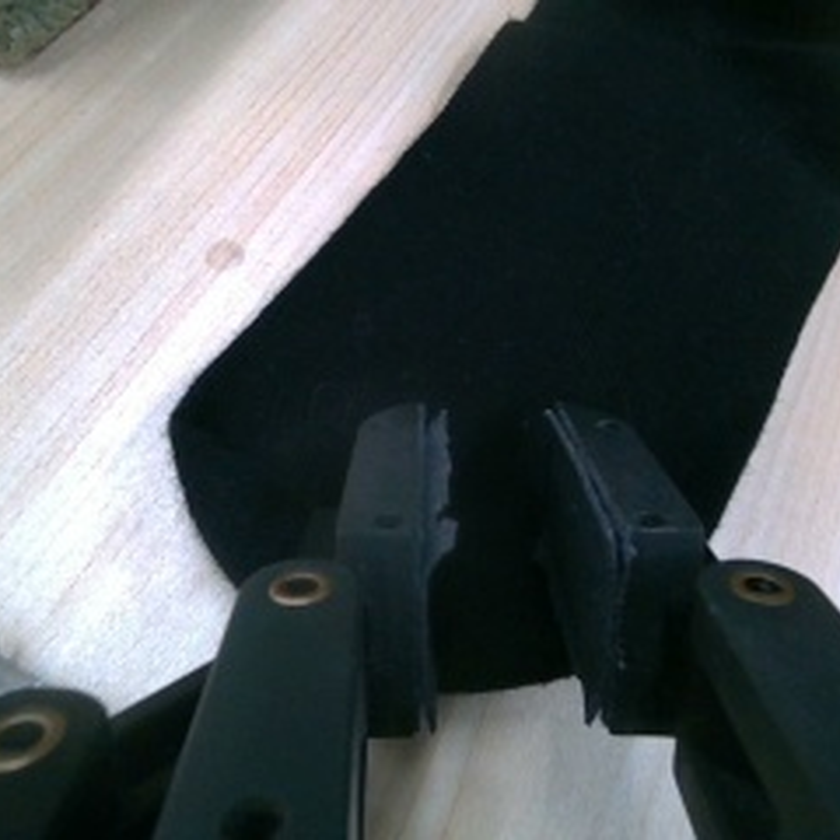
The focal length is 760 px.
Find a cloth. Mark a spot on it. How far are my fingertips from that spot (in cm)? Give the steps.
Where the fingertips would meet: at (482, 470), depth ~ 11.4 cm
Cloth: at (582, 253), depth ~ 12.2 cm
Ahead = object depth - fingertip depth = 12.2 - 11.4 = 0.8 cm
Right of the fingertips ~ 1.7 cm
Down from the fingertips ~ -3.4 cm
Distance = sqrt(ahead**2 + right**2 + down**2) = sqrt(0.8**2 + 1.7**2 + (-3.4)**2) = 3.9 cm
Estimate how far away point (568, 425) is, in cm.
9.3
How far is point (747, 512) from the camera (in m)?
0.120
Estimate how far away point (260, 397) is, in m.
0.098
